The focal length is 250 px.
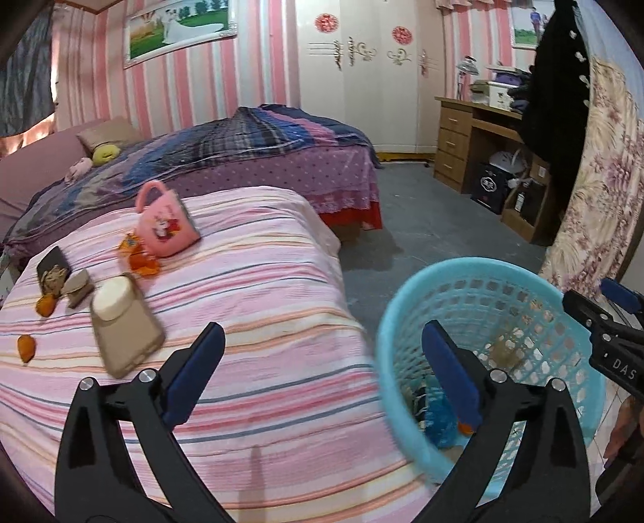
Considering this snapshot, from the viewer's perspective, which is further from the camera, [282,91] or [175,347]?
[282,91]

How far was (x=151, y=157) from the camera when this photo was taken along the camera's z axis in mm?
821

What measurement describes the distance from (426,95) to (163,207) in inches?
105.77

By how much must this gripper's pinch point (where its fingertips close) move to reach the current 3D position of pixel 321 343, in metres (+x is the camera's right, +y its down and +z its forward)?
(0.000, 0.033, 0.053)

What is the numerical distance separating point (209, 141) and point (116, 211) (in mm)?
593

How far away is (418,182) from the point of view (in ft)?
6.185

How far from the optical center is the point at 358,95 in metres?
1.923

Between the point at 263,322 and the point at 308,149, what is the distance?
746 mm

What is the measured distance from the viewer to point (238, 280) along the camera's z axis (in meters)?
0.233

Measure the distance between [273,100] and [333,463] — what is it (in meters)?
2.875

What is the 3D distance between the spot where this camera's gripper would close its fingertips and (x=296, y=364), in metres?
0.061

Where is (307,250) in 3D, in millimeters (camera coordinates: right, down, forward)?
(-17, -6, 290)

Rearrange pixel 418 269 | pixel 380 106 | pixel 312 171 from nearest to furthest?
pixel 312 171, pixel 418 269, pixel 380 106

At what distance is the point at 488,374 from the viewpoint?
63 mm

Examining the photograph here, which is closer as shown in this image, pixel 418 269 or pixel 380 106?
pixel 418 269

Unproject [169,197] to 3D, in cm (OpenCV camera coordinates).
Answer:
(-18.6, -7.1, 25.8)

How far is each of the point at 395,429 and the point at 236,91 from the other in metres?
2.883

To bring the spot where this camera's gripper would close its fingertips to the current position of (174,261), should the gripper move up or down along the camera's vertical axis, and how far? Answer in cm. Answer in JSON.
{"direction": "up", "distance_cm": 2.8}

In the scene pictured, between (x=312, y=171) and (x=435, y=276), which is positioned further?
(x=312, y=171)

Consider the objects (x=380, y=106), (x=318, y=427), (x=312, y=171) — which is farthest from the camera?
(x=380, y=106)

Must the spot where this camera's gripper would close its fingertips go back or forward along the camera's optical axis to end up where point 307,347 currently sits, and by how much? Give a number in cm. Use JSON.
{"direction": "forward", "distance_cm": 5.0}

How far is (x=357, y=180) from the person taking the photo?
88.5 cm

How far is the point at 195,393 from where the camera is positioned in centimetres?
7.1

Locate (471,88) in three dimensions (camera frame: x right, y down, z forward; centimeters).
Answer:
(132.3, -148.7, 153.0)

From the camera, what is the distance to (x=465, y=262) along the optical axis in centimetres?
24.1

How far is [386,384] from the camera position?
140 millimetres

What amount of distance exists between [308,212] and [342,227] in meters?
0.608
